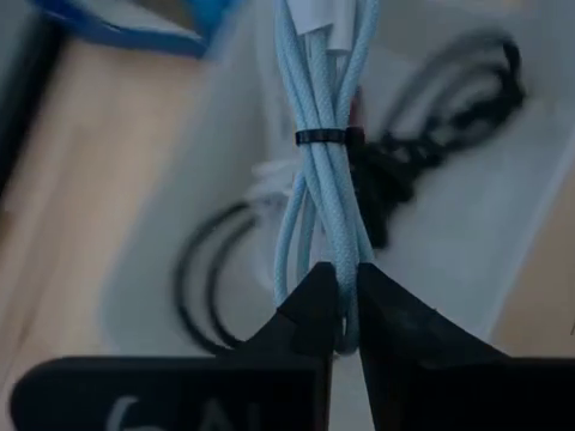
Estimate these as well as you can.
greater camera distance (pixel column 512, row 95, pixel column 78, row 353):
pixel column 78, row 353
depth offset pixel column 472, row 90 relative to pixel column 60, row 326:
-3.0 inches
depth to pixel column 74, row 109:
11.8 inches
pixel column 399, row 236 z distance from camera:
7.3 inches
